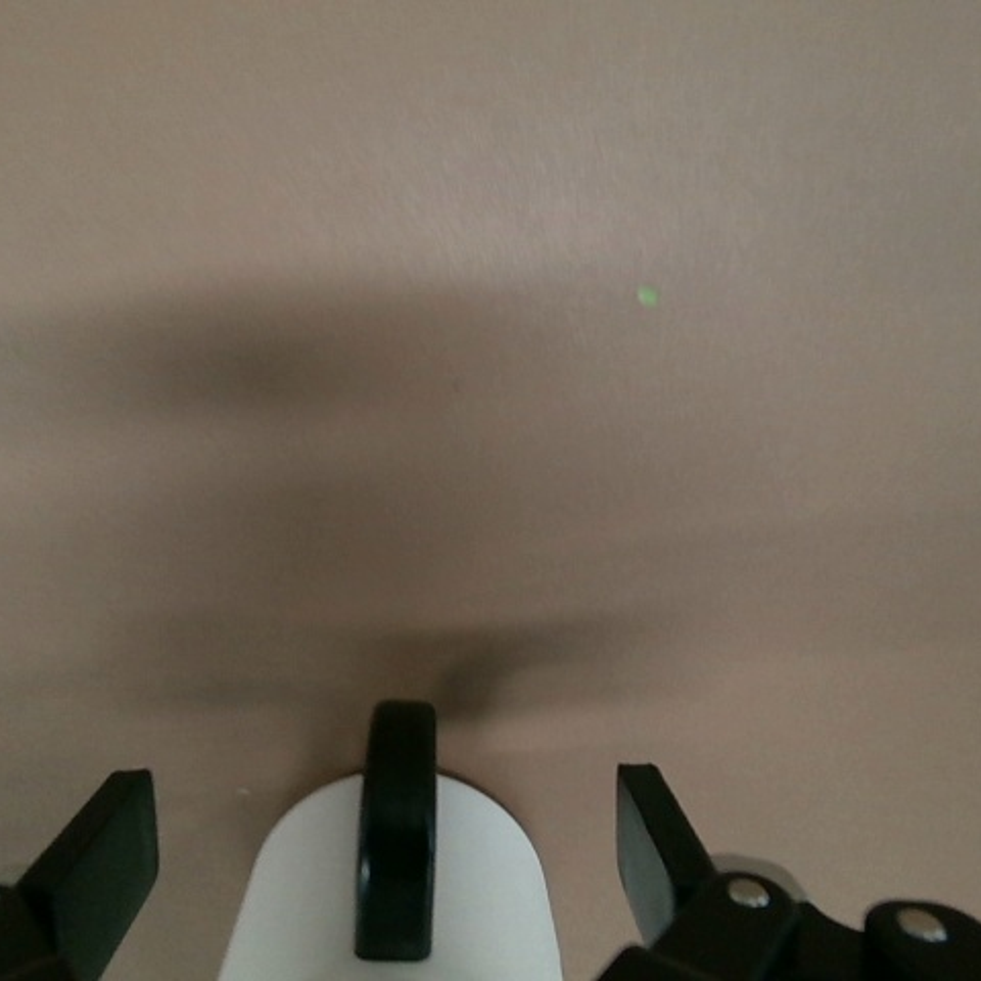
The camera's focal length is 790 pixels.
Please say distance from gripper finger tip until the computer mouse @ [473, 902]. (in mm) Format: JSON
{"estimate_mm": 48}
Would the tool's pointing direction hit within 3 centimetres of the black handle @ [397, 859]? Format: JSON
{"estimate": true}
